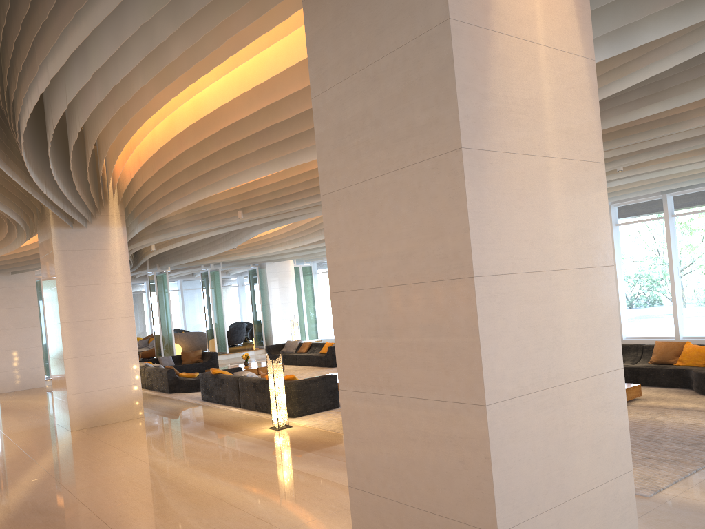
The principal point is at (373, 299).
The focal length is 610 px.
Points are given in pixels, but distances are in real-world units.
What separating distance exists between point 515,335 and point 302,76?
3726 mm

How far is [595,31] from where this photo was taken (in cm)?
453

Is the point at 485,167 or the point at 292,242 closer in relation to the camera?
the point at 485,167

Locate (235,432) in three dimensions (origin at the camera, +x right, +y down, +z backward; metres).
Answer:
(-2.05, 1.98, -9.07)

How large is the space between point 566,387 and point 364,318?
3.98 ft

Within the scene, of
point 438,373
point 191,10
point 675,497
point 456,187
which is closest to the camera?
point 456,187

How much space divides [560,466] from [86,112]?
496 cm

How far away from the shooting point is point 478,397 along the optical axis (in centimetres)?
298

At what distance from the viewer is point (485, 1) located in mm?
3105

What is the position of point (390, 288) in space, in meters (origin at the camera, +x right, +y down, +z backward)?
(0.09, -0.06, -3.45)

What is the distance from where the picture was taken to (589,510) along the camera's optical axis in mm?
3422

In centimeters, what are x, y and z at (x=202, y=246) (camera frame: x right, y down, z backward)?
(-507, -157, -1813)

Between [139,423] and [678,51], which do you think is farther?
[139,423]

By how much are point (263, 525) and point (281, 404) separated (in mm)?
3961

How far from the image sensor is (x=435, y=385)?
3.22 metres

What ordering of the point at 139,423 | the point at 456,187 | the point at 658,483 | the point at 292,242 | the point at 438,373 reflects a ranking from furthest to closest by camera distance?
1. the point at 292,242
2. the point at 139,423
3. the point at 658,483
4. the point at 438,373
5. the point at 456,187

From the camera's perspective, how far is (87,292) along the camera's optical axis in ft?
35.4

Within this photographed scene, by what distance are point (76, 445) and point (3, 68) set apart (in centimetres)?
616

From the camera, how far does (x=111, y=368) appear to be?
11.0 metres

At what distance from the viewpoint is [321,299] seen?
25658 millimetres

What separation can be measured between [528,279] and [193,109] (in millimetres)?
4921

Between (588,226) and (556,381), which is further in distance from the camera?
(588,226)

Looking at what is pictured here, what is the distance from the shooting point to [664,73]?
6.19 metres
